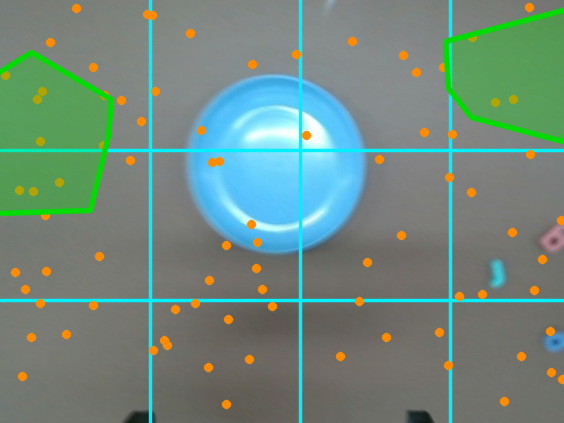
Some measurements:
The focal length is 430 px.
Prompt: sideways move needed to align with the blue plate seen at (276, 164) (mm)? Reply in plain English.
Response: 28 millimeters to the left, approximately.

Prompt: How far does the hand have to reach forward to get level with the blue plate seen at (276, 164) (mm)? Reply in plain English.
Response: I'd say 348 millimeters.

